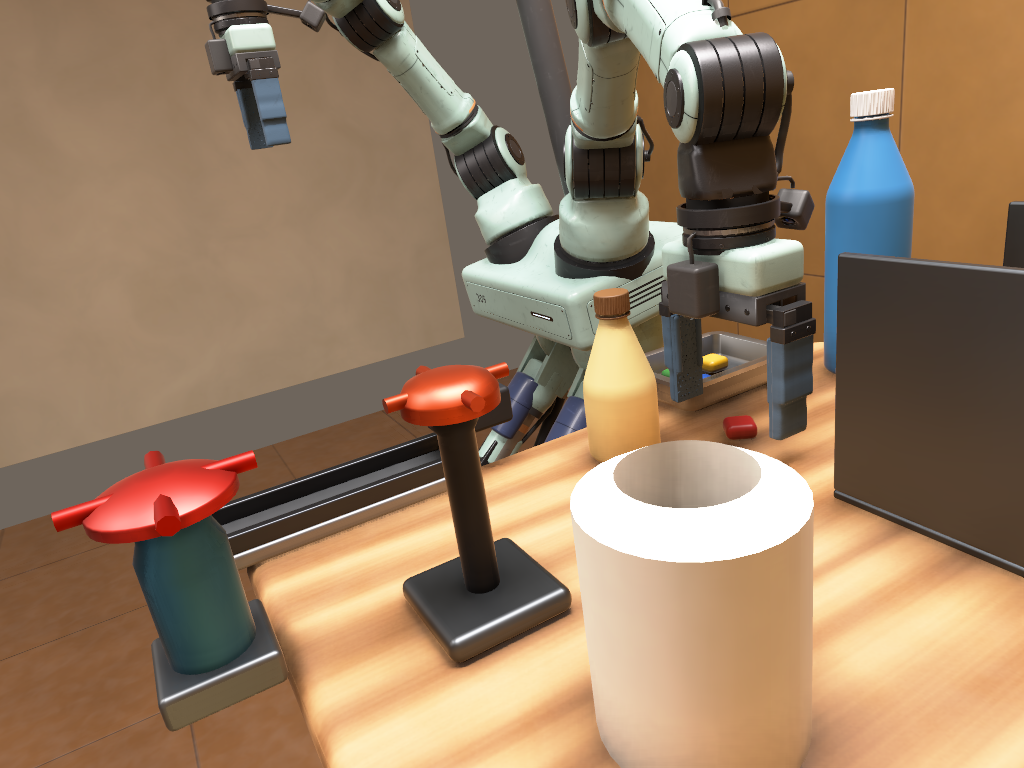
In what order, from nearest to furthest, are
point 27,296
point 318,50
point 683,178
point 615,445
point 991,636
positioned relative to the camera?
point 991,636 < point 683,178 < point 615,445 < point 27,296 < point 318,50

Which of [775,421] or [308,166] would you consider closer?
[775,421]

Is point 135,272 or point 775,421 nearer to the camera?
point 775,421

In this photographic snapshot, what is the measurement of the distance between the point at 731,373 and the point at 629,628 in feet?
1.318

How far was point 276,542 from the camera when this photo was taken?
48.9 cm

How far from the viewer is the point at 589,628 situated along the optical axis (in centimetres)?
29.0

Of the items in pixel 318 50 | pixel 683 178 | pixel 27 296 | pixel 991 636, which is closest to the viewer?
pixel 991 636

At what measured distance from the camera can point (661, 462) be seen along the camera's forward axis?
308 millimetres

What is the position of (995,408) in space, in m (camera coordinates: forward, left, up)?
(0.359, -0.241, -0.012)

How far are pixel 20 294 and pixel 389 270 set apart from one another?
5.031ft

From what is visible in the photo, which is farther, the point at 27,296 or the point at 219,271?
the point at 219,271

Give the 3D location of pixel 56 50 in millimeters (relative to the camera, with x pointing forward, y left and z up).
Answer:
(2719, 1724, 1262)

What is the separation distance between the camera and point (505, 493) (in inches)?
20.96

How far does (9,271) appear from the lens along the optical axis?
2.808m

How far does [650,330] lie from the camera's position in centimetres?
117.4

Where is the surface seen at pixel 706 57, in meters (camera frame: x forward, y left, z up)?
(0.448, -0.121, 0.204)

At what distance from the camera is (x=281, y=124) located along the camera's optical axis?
0.861 m

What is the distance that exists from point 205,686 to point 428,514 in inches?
7.76

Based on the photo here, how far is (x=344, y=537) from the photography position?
504 millimetres

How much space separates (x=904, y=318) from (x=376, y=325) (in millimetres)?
3341

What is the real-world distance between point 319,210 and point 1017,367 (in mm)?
3293

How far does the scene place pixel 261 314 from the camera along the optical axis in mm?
3312

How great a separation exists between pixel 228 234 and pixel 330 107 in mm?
735
